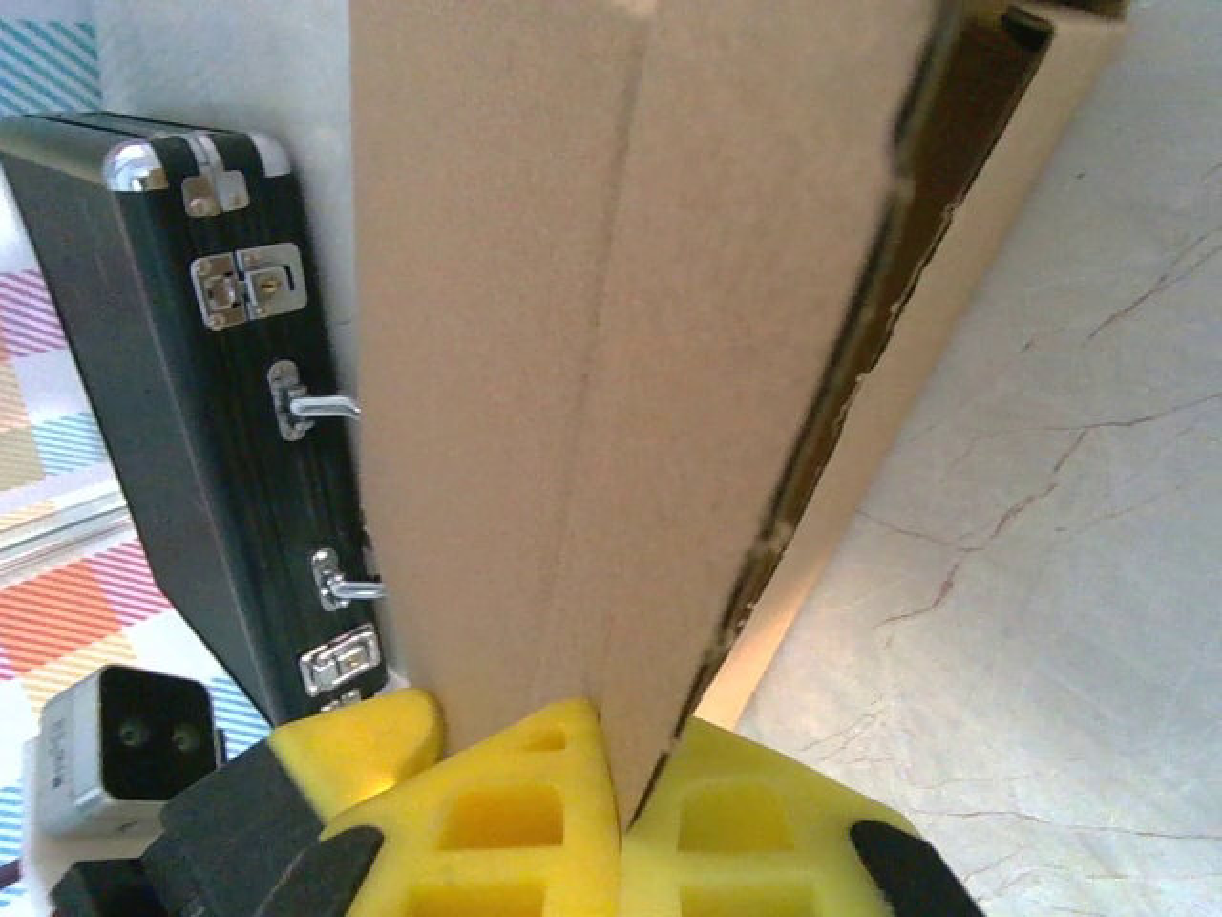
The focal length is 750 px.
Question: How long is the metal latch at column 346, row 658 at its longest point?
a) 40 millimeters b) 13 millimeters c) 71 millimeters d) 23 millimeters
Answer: a

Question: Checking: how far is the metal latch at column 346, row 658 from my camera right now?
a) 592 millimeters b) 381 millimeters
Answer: b

